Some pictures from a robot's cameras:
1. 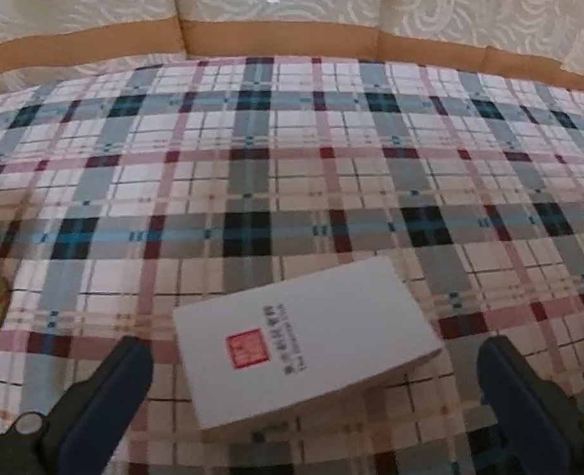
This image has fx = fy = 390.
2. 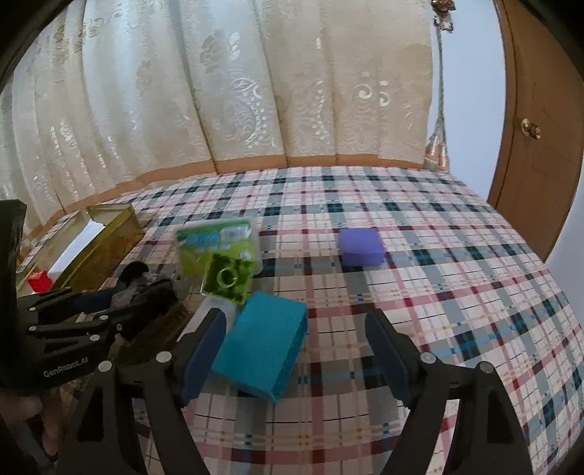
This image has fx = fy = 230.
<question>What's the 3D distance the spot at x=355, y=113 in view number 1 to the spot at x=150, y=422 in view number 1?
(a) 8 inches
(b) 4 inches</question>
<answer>(a)</answer>
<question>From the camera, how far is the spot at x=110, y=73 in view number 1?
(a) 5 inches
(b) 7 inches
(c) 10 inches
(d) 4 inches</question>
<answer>(c)</answer>
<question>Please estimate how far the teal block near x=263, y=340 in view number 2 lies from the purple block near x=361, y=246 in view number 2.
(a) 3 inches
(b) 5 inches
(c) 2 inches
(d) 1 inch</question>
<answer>(b)</answer>
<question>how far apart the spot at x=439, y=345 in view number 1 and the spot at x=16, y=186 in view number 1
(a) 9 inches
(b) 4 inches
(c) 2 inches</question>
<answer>(a)</answer>
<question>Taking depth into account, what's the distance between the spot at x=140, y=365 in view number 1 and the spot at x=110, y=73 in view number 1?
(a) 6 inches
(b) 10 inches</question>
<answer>(b)</answer>
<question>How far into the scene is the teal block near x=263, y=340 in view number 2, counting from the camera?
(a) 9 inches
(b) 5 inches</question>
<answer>(b)</answer>
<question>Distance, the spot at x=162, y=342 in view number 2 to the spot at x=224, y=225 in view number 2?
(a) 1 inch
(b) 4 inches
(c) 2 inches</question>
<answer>(b)</answer>
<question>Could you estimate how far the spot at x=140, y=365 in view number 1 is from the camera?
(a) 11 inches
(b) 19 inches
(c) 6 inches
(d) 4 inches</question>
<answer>(d)</answer>
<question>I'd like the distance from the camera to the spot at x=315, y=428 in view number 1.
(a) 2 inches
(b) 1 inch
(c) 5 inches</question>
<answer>(c)</answer>
